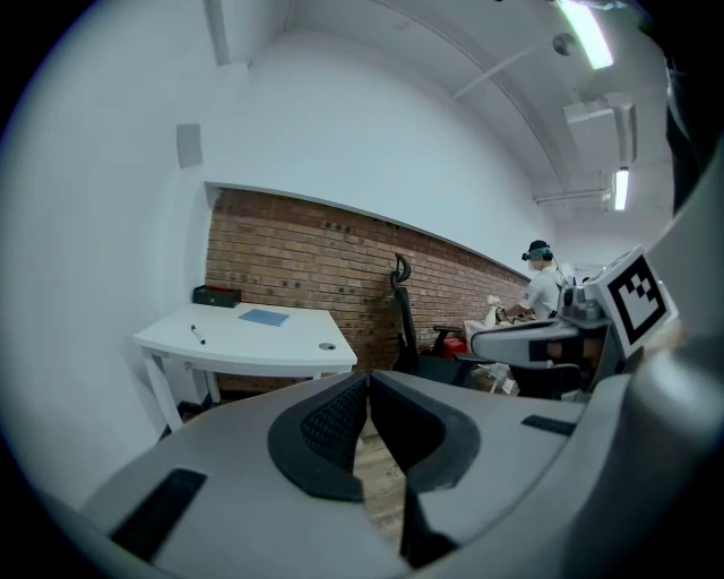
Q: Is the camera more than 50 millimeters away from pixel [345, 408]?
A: yep
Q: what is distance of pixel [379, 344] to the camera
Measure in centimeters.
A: Its depth is about 132.3 centimeters.
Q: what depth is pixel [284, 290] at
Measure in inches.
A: Maybe 39.7 inches.
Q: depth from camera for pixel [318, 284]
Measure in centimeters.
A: It's 108.4 centimeters away.
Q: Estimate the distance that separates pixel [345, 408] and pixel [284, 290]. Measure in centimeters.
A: About 105.0 centimeters, straight-line.
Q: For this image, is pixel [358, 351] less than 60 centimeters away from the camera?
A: nope
